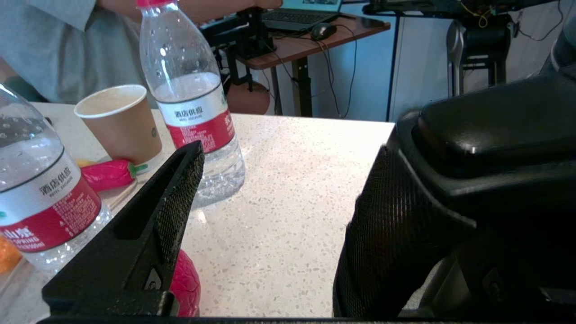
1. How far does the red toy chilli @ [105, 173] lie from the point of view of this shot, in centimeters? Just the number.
33.3
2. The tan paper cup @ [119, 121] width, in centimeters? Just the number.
7.2
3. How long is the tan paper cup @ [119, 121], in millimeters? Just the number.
110
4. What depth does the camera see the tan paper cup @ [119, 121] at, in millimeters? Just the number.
321
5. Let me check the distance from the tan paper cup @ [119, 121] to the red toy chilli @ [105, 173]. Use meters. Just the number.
0.064
